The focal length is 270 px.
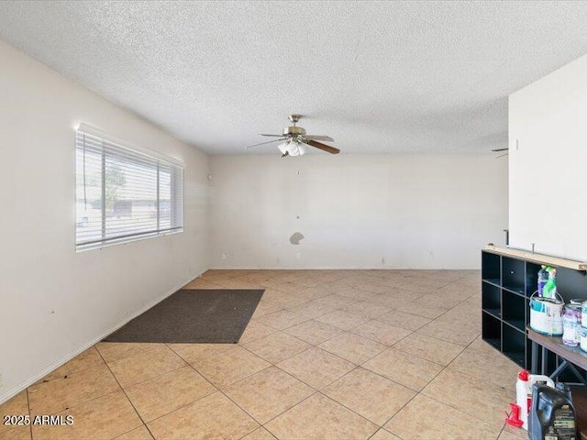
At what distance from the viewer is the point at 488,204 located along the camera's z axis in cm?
623

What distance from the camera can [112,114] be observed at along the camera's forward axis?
10.1 feet

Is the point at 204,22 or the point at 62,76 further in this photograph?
the point at 62,76

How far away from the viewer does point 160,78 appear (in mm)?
2486

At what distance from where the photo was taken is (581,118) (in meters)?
2.05

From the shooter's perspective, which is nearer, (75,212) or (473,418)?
(473,418)

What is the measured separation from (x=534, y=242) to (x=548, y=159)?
727 mm

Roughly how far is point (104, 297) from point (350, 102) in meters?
3.50

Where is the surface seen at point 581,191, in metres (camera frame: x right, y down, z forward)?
(2.18, -0.22, 2.06)

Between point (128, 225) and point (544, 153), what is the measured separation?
14.6 ft

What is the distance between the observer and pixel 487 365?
7.99 feet

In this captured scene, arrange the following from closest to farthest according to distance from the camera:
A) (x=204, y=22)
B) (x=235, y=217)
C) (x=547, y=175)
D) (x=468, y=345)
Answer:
(x=204, y=22), (x=547, y=175), (x=468, y=345), (x=235, y=217)

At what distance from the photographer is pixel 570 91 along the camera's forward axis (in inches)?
85.2

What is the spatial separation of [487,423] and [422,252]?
16.1 feet

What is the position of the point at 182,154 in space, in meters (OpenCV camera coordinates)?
(-2.00, -1.18, 4.91)

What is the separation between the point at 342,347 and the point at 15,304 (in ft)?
9.07

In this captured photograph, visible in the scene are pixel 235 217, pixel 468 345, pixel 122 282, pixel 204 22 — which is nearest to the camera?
pixel 204 22

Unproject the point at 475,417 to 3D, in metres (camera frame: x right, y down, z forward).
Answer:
(1.21, 1.31, 1.81)

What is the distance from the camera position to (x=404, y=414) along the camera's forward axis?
1.84m

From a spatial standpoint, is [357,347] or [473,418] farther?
[357,347]

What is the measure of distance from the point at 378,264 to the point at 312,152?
9.78 ft

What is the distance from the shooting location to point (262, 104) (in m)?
3.16

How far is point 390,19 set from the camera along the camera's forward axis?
1721 mm
